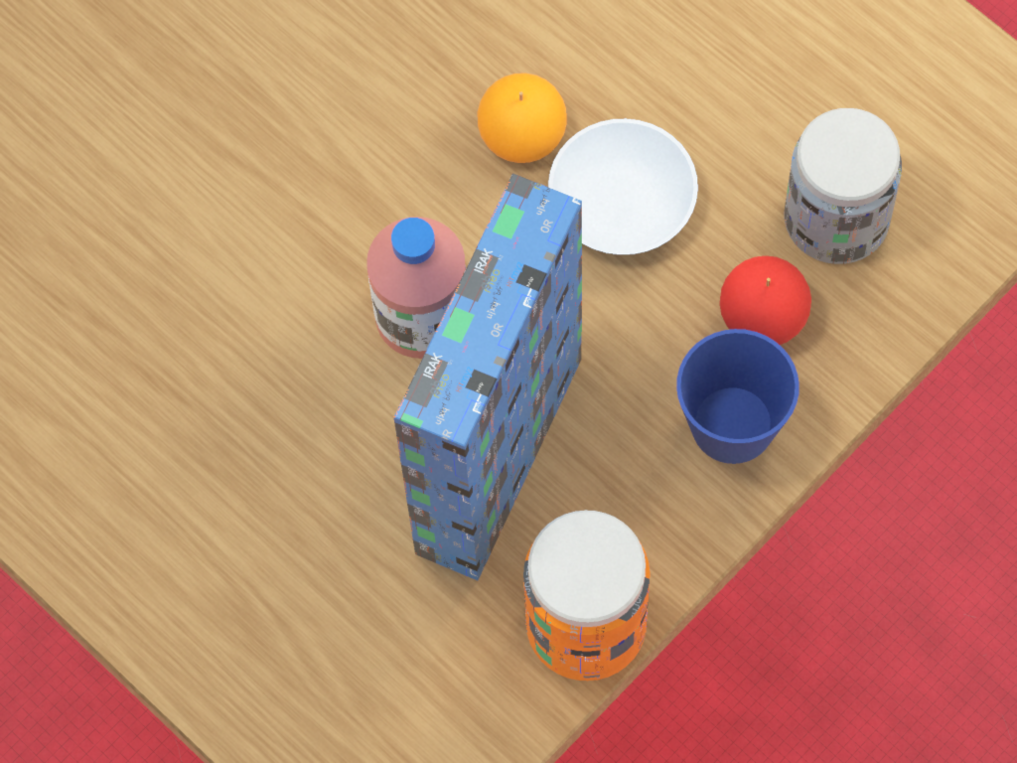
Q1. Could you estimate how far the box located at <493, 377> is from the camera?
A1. 1.97 metres.

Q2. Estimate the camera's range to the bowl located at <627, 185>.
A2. 2.32 metres.

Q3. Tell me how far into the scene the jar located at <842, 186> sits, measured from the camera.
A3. 2.20 metres.

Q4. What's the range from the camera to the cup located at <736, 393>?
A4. 2.26 metres.

